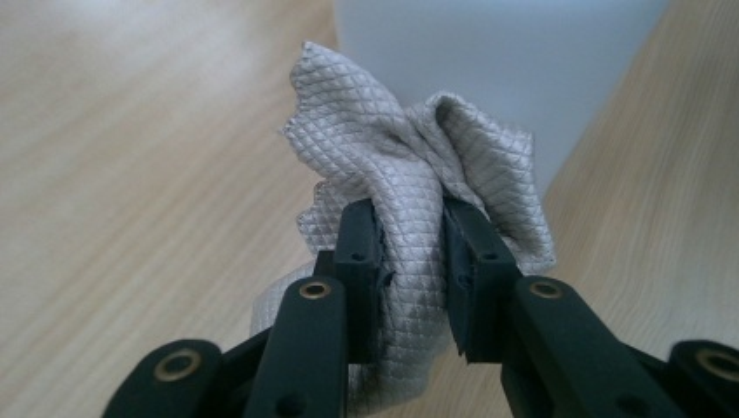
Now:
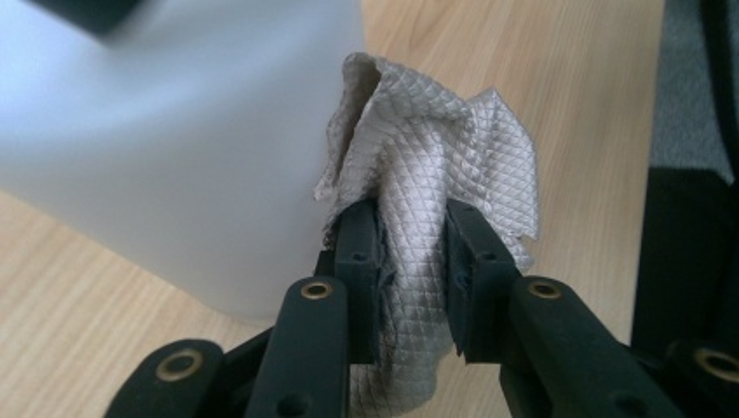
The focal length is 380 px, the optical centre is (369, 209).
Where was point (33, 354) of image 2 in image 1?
[214, 244]
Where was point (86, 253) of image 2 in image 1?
[256, 169]
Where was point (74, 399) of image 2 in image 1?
[249, 286]
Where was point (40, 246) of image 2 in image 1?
[217, 158]
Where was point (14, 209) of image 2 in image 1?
[195, 125]
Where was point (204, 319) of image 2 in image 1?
hidden
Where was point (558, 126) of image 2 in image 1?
[705, 121]
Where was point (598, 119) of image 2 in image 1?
out of view
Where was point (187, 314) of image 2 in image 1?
hidden
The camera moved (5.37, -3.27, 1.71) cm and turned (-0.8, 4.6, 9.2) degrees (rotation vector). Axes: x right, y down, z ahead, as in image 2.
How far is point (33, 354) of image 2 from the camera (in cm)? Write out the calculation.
Same point in image 1: (214, 244)
Lens distortion: small
Without the rotation = (214, 244) rotated by (0.8, -4.6, -9.2) degrees = (185, 268)
Disparity in x = 185 - 33 = 152 px
Pixels from centre = 185 - 369 = -184 px
Depth = (focal length * move right - pixels from centre * move ahead) / disparity = (380 * 5.37 - (-184) * 1.71) / 152 = (2040.6 - (-314.64)) / 152 = 2355.24 / 152 = 15.5 cm
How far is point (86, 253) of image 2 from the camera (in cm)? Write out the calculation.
Same point in image 1: (256, 169)
Lens distortion: small
Without the rotation = (256, 169) rotated by (0.8, -4.6, -9.2) degrees = (216, 184)
Disparity in x = 216 - 86 = 130 px
Pixels from centre = 216 - 369 = -153 px
Depth = (focal length * move right - pixels from centre * move ahead) / disparity = (380 * 5.37 - (-153) * 1.71) / 130 = (2040.6 - (-261.63)) / 130 = 2302.23 / 130 = 17.7 cm
